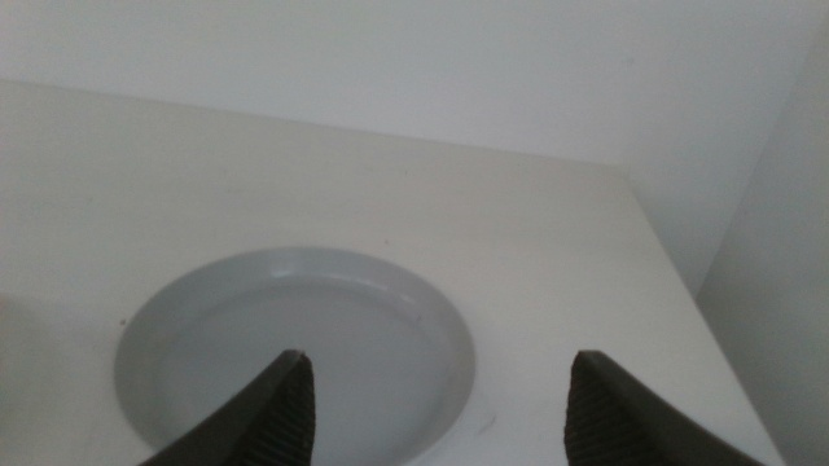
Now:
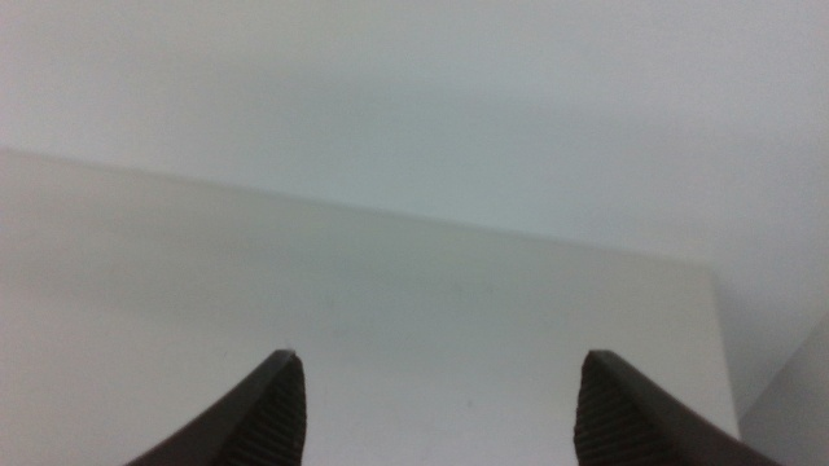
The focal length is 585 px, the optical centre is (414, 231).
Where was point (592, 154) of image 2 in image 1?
[497, 25]
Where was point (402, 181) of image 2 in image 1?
[303, 69]
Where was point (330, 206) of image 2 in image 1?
[223, 103]
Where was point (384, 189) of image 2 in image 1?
[283, 80]
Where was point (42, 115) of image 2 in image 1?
out of view
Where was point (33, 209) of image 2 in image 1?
out of view
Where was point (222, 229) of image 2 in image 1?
[92, 108]
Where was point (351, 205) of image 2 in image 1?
[246, 104]
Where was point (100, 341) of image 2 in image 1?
out of view
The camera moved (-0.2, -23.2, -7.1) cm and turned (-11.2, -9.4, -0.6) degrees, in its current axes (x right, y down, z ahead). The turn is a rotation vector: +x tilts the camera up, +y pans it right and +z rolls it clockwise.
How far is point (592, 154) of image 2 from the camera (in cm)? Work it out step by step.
Same point in image 1: (497, 25)
Lens distortion: small
Corrected for the turn = (497, 25) rotated by (11.2, 9.4, 0.6) degrees = (615, -126)
Disparity in y = -126 − 154 = -280 px
Pixels from centre = -126 − 231 = -357 px
Depth = (focal length × move down − pixels from centre × move ahead) ÷ disparity = (585 × (-23.2) − (-357) × (-7.1)) ÷ (-280) = (-13572 − 2534.7) ÷ (-280) = -16106.7 ÷ (-280) = 57.5 cm
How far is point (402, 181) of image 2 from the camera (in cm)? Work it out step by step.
Same point in image 1: (303, 69)
Lens distortion: small
Corrected for the turn = (303, 69) rotated by (11.2, 9.4, 0.6) degrees = (398, -60)
Disparity in y = -60 − 181 = -241 px
Pixels from centre = -60 − 231 = -291 px
Depth = (focal length × move down − pixels from centre × move ahead) ÷ disparity = (585 × (-23.2) − (-291) × (-7.1)) ÷ (-241) = (-13572 − 2066.1) ÷ (-241) = -15638.1 ÷ (-241) = 64.9 cm
